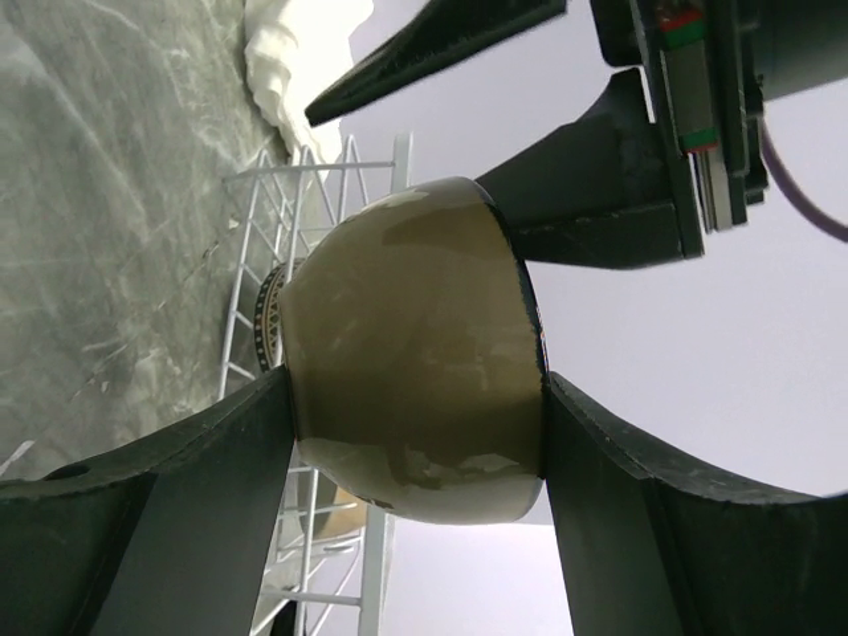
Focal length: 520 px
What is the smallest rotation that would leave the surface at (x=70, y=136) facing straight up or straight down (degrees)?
0
